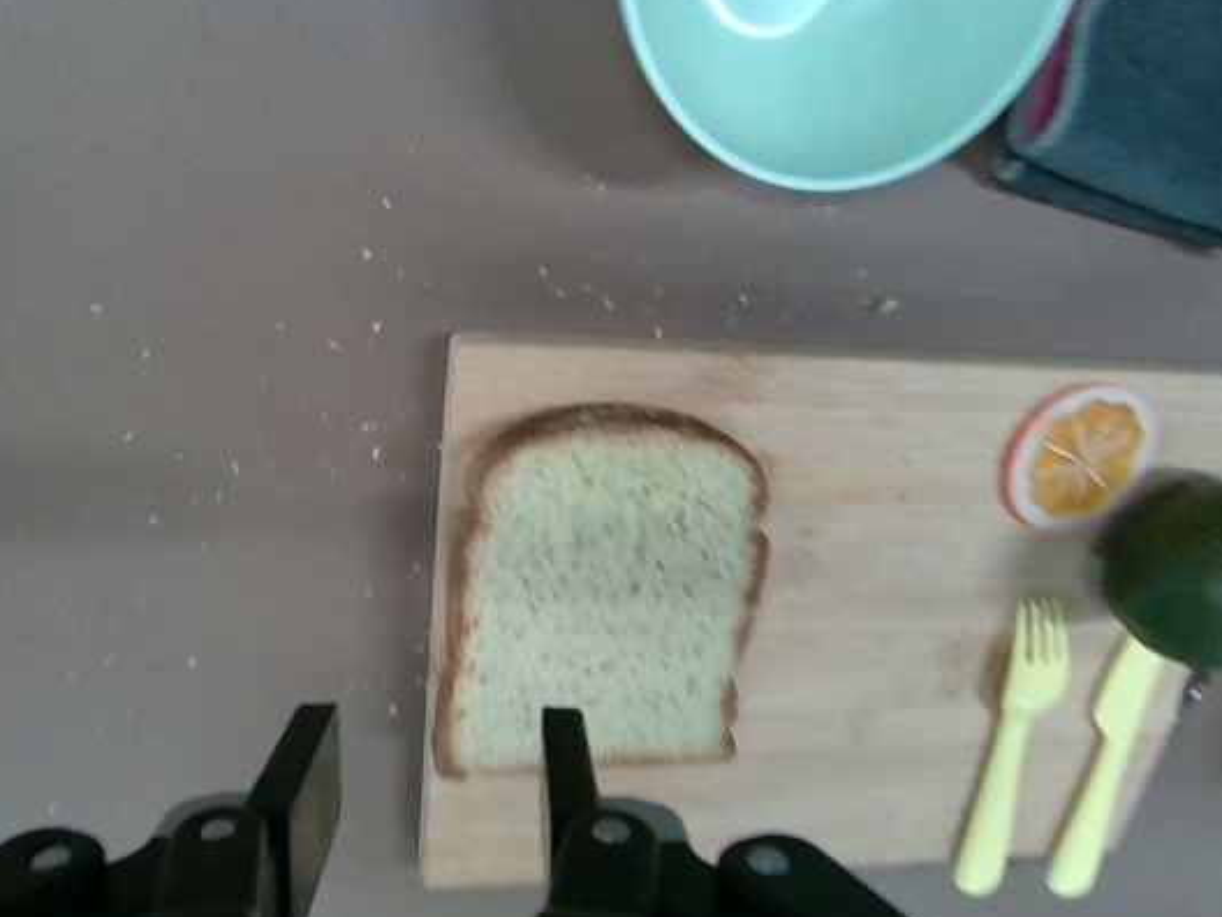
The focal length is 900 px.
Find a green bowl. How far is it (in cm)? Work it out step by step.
Position in the image: (834, 26)
Edge pixels: (628, 32), (1056, 32)
Apparent span = 1056 - 628 = 428 px
Physical span ~ 11.1 cm
Depth = focal length * physical span / apparent span = 900 * 11.1 / 428 = 23.3 cm
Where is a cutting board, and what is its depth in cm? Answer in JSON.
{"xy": [901, 568], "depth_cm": 33.8}
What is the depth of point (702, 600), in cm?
31.6
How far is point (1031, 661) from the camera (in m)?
0.353
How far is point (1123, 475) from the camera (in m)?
0.329
